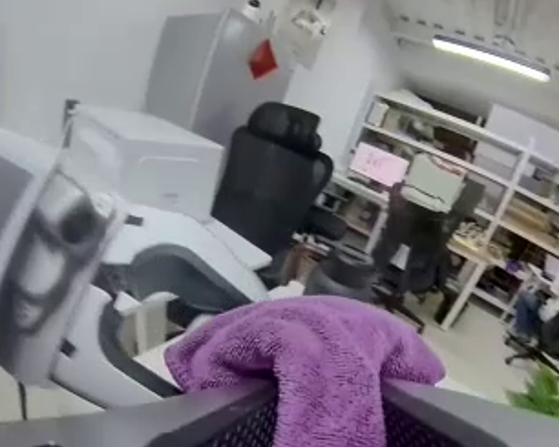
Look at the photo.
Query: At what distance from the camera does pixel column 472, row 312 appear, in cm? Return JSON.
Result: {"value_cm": 241.3}
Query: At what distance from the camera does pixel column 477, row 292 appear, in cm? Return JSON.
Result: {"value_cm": 262.1}
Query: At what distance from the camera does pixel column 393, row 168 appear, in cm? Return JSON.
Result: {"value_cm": 279.2}
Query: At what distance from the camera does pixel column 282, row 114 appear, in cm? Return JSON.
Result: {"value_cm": 116.7}
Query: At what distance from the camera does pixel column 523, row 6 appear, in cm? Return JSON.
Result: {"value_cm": 143.8}
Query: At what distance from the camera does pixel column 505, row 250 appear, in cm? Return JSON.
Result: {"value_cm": 250.9}
